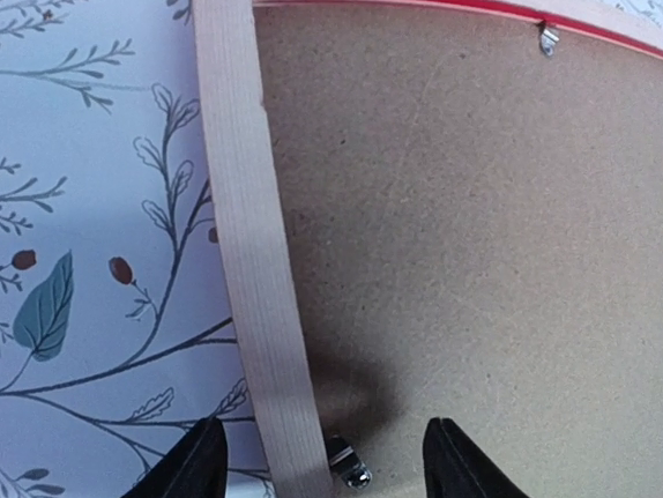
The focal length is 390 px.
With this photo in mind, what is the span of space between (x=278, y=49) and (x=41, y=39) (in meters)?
0.077

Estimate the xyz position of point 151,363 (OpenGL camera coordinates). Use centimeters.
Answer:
(-5.0, -3.2, -9.9)

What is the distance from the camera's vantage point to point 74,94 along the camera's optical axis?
0.298ft

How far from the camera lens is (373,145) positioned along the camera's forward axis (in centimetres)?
11.0

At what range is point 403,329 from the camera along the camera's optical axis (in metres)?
0.112

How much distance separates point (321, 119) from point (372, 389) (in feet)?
0.260

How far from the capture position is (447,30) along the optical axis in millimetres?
116

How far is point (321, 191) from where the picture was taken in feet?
0.351

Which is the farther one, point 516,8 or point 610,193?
point 610,193

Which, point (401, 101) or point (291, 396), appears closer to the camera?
point (291, 396)

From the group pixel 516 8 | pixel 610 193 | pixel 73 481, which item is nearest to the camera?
pixel 73 481

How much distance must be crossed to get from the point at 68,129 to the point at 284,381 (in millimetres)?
91

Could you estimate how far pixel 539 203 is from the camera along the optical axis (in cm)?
12.4

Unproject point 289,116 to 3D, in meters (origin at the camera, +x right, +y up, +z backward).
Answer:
(-0.012, 0.037, -0.105)

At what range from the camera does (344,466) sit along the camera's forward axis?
10.6 centimetres

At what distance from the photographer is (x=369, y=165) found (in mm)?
110

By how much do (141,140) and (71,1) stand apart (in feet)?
0.187

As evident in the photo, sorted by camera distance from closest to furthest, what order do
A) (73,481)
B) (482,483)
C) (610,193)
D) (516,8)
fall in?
(482,483), (73,481), (516,8), (610,193)

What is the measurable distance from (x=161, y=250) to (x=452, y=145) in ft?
0.300

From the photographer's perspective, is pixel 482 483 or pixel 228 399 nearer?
pixel 482 483

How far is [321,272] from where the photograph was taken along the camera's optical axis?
10.7 cm

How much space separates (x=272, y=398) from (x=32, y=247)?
0.257 feet

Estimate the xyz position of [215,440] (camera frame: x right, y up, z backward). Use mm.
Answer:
(-30, -50, -91)
